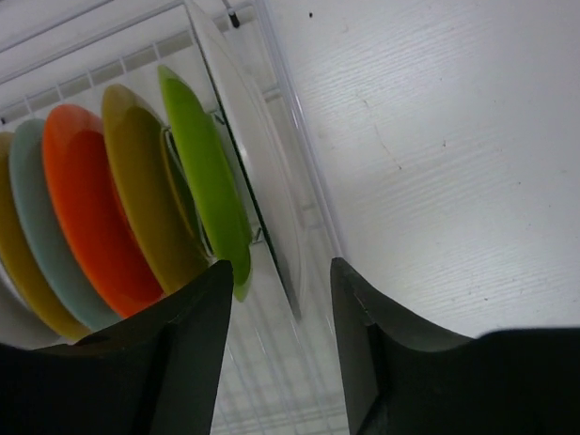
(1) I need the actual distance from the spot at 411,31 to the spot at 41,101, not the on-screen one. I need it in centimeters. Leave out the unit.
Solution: 30.7
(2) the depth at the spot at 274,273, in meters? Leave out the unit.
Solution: 0.321
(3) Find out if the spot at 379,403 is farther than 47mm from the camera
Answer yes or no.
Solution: Yes
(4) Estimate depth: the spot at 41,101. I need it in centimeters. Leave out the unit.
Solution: 31.7
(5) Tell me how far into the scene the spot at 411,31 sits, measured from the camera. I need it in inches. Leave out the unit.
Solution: 10.6
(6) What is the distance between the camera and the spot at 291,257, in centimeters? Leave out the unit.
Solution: 15.8
